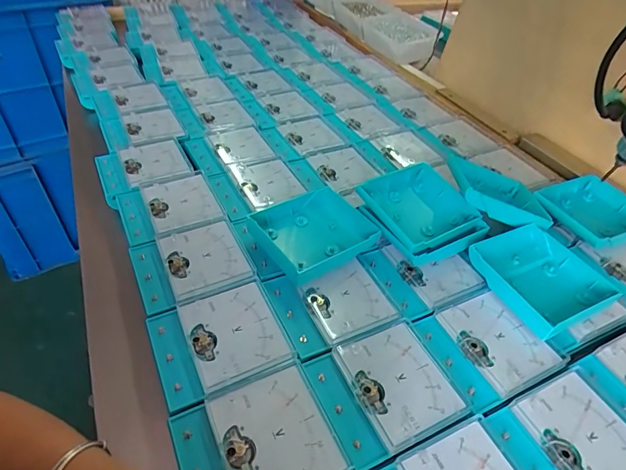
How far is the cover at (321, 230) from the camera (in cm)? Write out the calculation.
Edges: (247, 218), (380, 236)
Real size: about 15.3 cm
Size in pixels = sqrt((380 - 247)^2 + (236 - 218)^2) = 134 px
Focal length: about 410 px
Depth = focal length * real size / size in pixels = 410 * 15.3 / 134 = 46.8 cm
